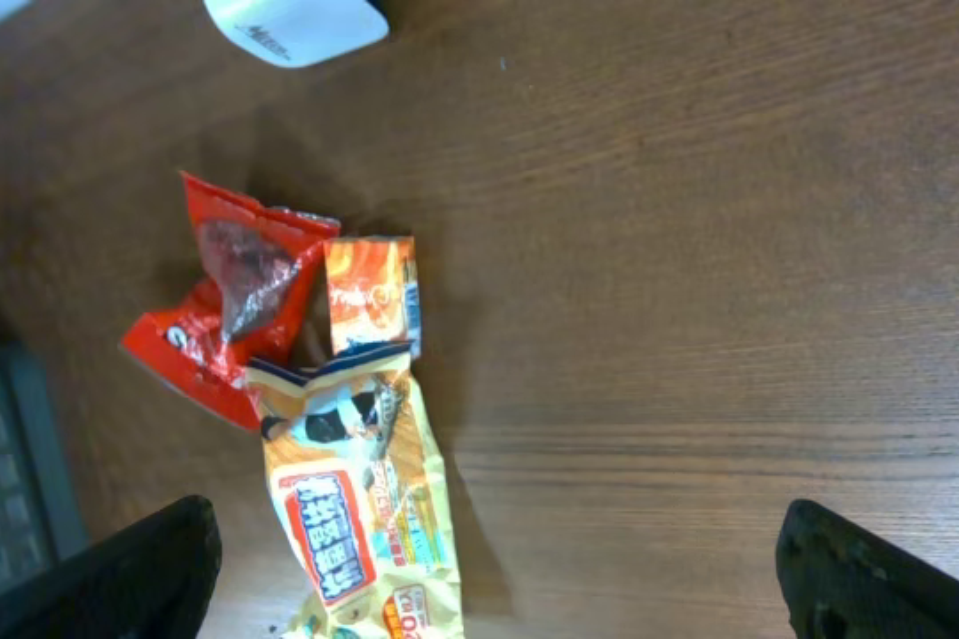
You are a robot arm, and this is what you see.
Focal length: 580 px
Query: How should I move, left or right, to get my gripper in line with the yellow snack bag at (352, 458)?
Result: left
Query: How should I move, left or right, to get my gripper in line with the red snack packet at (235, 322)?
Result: left
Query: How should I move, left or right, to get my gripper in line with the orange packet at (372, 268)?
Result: left
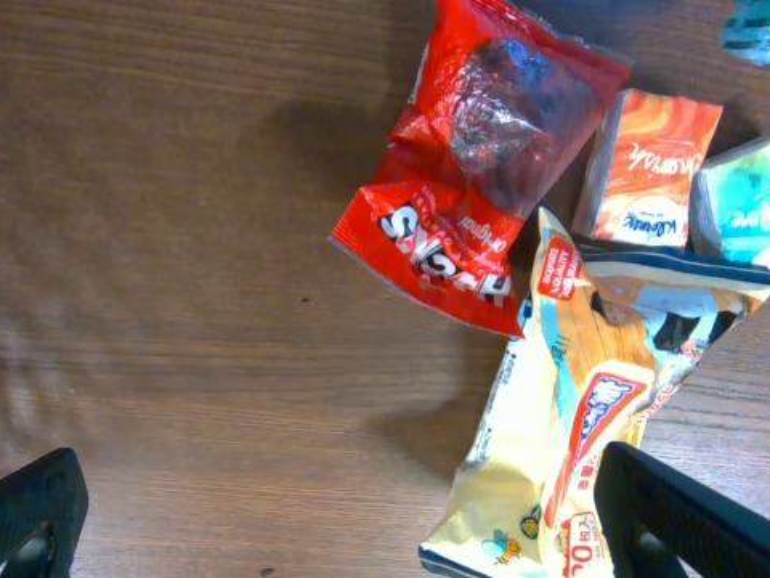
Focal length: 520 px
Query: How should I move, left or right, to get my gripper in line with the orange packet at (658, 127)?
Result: right
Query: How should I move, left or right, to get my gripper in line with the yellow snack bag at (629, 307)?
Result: right
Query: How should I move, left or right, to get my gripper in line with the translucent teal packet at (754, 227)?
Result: right
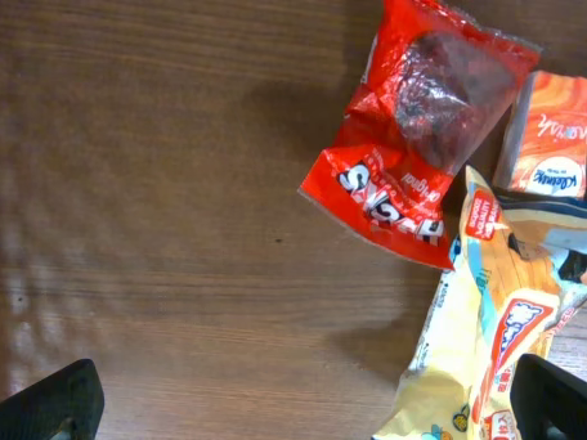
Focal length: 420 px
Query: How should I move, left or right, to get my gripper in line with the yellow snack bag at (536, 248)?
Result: right
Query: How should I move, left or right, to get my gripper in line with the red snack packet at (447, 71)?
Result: right
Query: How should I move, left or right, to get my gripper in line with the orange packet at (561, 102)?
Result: right
